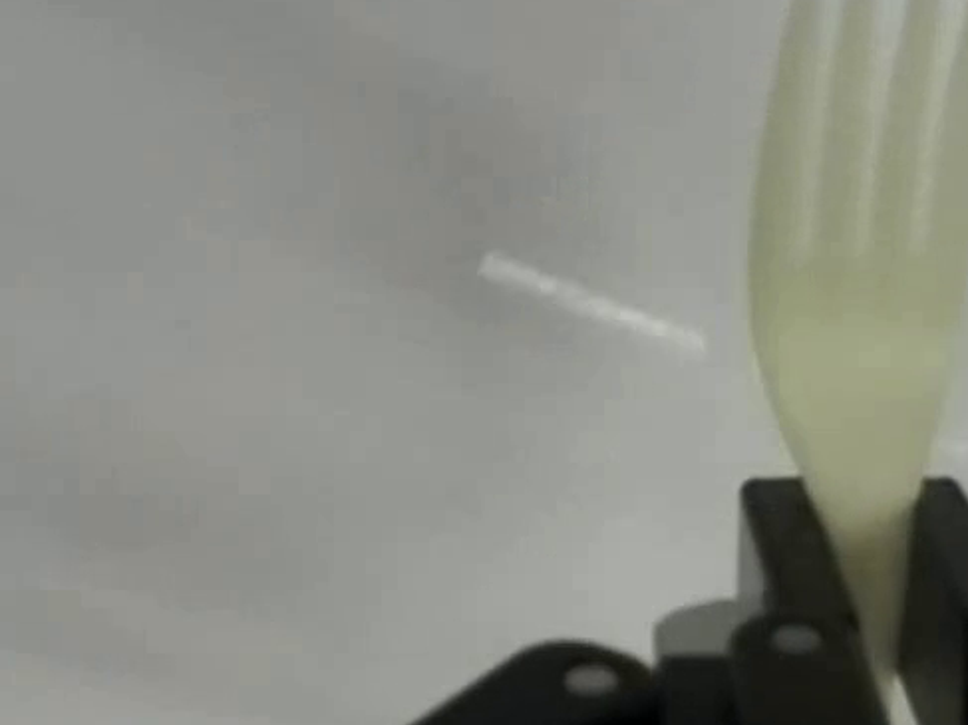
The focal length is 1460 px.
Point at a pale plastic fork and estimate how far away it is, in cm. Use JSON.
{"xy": [821, 360], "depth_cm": 16.2}
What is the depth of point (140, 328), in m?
0.228
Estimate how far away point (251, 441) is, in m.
0.237
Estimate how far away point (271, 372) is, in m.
0.231
